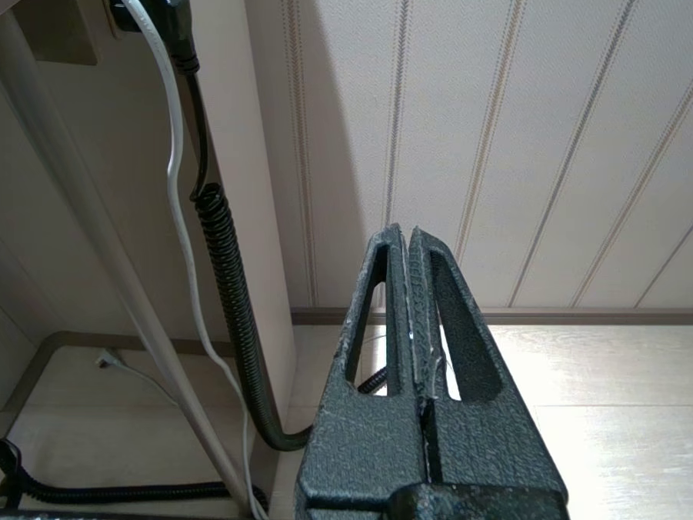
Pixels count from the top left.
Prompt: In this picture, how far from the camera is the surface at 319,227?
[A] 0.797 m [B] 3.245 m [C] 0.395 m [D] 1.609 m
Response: [A]

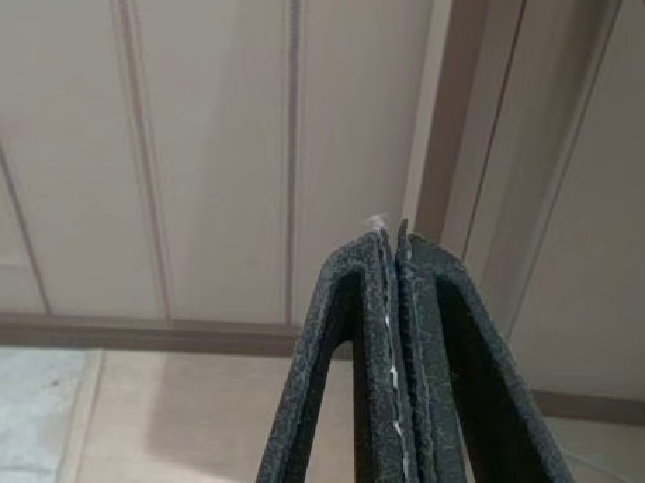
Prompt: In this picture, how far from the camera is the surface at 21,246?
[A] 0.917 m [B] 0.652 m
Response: [A]

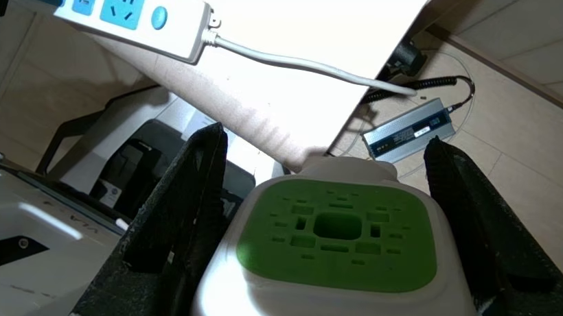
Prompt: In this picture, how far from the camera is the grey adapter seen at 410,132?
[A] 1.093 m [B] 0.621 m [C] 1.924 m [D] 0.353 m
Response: [A]

